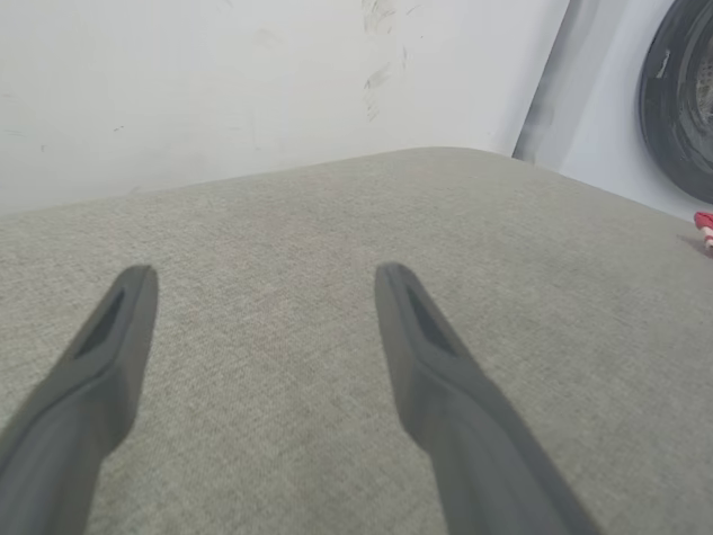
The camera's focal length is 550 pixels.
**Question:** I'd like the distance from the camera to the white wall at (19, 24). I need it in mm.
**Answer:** Depth: 381 millimeters.

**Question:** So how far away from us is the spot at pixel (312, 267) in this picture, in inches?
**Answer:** About 10.7 inches from the camera.

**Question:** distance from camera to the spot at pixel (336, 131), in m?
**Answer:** Depth: 0.722 meters.

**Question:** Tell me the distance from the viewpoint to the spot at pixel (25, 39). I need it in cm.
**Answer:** Roughly 39.0 centimeters from the viewpoint.

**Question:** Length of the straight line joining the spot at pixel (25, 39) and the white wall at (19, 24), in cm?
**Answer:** About 1.2 centimeters apart.

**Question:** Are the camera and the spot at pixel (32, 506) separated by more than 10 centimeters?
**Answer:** No

